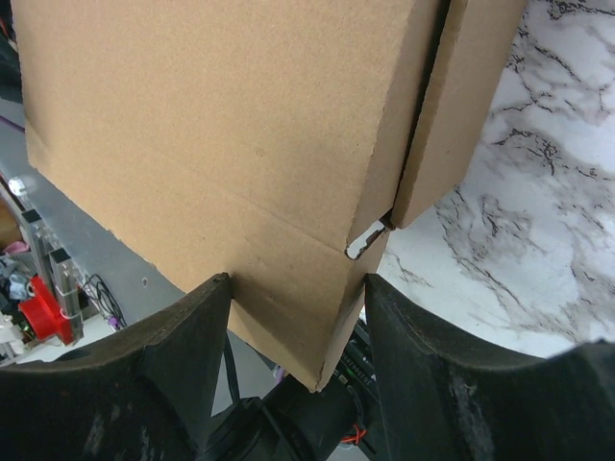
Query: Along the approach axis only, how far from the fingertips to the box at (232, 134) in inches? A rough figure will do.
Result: That'd be 1 in.
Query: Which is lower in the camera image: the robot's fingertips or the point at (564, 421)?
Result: The point at (564, 421) is lower in the camera image.
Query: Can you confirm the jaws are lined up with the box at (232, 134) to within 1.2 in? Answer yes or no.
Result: No
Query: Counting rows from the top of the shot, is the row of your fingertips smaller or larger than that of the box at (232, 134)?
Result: The row number is larger for the fingertips.
